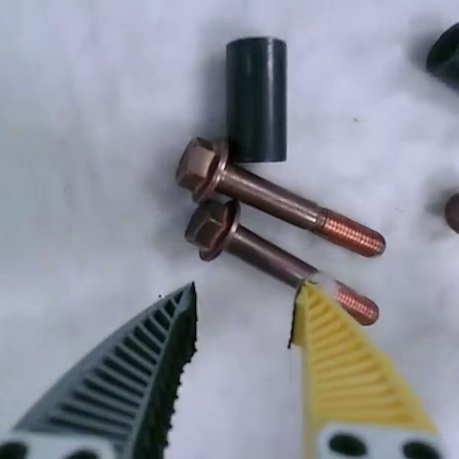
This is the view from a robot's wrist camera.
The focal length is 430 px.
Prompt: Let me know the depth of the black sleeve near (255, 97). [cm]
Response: 12.7 centimetres

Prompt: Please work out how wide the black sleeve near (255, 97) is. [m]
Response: 0.018 metres

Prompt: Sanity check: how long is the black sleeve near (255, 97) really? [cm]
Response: 3.6 centimetres

